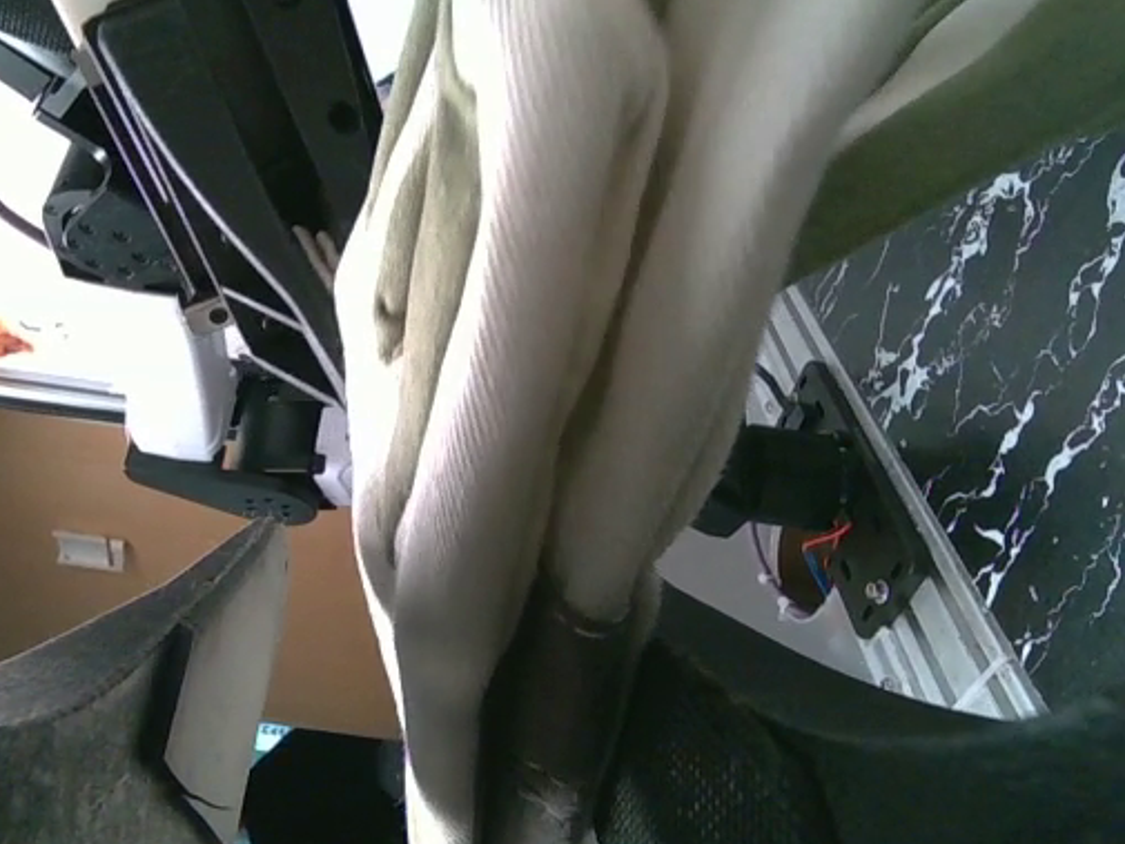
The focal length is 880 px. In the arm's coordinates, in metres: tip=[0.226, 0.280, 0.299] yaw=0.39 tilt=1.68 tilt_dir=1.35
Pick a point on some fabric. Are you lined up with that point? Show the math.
Fabric: at (640, 125)
Spot straight below the gripper: right of the picture
Offset right in the picture ≈ 0.064 m (as if seen from straight overhead; perspective puts the point's pixel left of the landing spot)
Offset up in the picture ≈ -0.067 m
Picture right, in the arm's axes = (cos(yaw), sin(yaw)) = (cos(0.39), sin(0.39)) = (0.925, 0.380)
Picture up, in the arm's axes = (-sin(yaw), cos(yaw)) = (-0.380, 0.925)
Move = offset right × picture right + offset up × picture up = 0.064 × (0.925, 0.380) + (-0.067) × (-0.380, 0.925) = (0.085, -0.038) m
New position = tip + move = (0.226, 0.280) + (0.085, -0.038) = (0.311, 0.242) m
Length of the move = √(0.085² + (-0.038)²) = 0.093 m
Lined up (within 0.02 m)? 0.093 ≥ 0.02, so no
